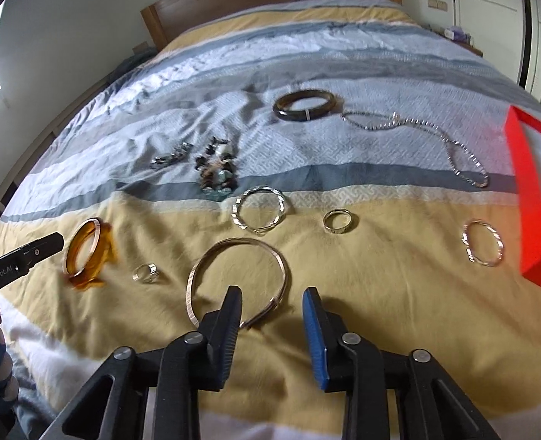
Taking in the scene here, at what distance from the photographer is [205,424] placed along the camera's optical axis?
9.3 centimetres

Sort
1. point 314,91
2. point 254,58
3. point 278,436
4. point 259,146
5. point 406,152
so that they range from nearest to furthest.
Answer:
point 278,436, point 406,152, point 259,146, point 314,91, point 254,58

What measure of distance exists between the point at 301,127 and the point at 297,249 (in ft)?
0.440

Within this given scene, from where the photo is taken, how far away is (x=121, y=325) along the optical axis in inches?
5.20

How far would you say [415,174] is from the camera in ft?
0.518

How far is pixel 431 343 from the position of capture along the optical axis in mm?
91

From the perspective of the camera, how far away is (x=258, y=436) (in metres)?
0.084

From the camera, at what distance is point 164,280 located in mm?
156

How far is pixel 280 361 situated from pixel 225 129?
9.55 inches

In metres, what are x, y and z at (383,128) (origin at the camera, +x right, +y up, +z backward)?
(0.107, 0.088, -0.197)

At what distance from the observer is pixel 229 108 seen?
0.291m

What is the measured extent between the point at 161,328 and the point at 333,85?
32.3 centimetres

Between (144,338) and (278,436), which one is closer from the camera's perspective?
(278,436)

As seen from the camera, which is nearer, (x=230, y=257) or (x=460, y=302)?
(x=460, y=302)

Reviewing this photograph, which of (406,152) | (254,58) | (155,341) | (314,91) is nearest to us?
(155,341)

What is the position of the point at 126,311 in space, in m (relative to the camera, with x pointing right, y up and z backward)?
(-0.104, -0.065, -0.139)

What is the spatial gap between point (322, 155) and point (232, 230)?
9.6cm

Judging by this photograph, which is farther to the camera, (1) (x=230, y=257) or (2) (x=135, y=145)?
(2) (x=135, y=145)

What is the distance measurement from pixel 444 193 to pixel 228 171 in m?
0.182

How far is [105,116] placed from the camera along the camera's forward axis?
22.24 inches

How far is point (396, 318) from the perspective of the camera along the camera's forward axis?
10.5 cm

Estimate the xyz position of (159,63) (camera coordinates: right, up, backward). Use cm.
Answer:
(-60.5, 86.9, -98.9)

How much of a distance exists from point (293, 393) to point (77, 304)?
19.4 cm
